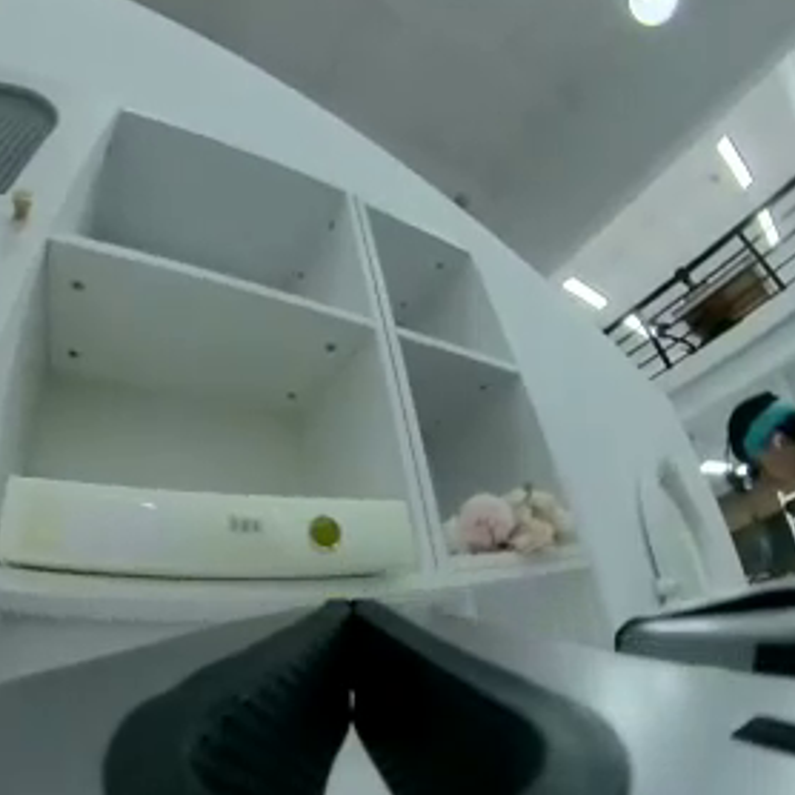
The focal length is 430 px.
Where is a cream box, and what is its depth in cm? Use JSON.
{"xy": [198, 527], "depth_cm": 28.9}
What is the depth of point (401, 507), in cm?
37.3
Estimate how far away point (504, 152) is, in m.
3.63
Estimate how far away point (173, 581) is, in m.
0.28
